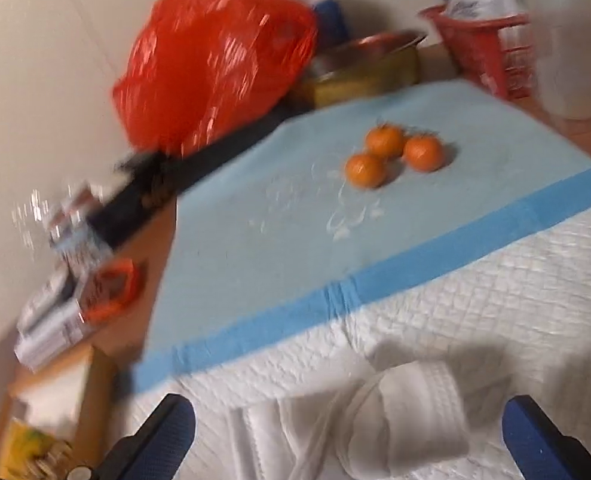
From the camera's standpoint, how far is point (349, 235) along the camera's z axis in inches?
10.70

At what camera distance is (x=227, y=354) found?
23.7cm

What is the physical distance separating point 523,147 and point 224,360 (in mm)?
287

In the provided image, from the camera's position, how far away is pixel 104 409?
24.5 cm

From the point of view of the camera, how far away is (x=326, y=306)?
9.00 inches

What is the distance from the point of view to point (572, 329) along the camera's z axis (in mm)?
138

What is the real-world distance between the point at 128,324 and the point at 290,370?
209 millimetres

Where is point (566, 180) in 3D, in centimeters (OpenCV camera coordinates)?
(18.2, -4.8, 20.1)

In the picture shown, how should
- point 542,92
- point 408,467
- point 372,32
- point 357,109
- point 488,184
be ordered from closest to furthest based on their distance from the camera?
point 408,467, point 488,184, point 542,92, point 357,109, point 372,32

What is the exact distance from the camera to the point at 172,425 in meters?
0.092

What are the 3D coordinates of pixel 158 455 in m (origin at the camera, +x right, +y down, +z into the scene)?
(-0.039, 0.055, 0.081)

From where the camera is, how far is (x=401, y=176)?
0.302m

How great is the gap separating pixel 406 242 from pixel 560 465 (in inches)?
7.55

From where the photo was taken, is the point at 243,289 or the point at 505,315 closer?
the point at 505,315

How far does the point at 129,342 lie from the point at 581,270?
353 mm

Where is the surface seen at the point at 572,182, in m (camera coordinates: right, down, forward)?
(0.185, -0.047, 0.198)

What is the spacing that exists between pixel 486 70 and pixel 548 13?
12.6 cm

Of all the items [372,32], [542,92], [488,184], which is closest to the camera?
[488,184]

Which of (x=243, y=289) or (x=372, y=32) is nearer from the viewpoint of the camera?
(x=243, y=289)

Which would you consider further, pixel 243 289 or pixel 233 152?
pixel 233 152

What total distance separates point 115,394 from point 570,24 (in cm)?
48.1

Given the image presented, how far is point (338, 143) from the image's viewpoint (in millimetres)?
392

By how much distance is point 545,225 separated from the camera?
0.628 ft
